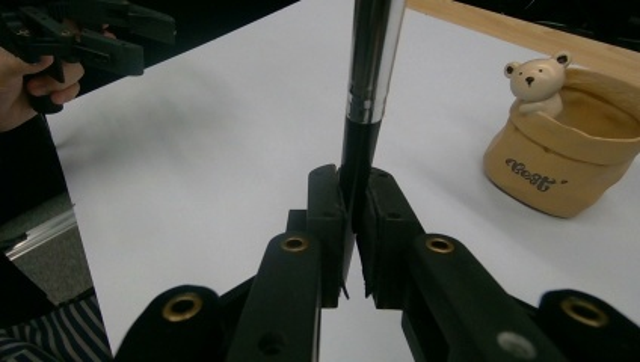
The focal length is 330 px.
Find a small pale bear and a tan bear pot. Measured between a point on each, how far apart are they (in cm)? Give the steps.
Small pale bear: pixel (536, 76), depth: about 19.0 cm
Tan bear pot: pixel (556, 159), depth: about 20.4 cm
Gap across the image: about 5.2 cm
Depth gap = 20.4 - 19.0 = 1.4 cm
Total distance = sqrt(gap across the image^2 + depth gap^2) = sqrt(5.2^2 + 1.4^2) = 5.4 cm
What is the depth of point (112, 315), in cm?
23.4
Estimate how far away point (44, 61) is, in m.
0.250
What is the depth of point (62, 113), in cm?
41.5
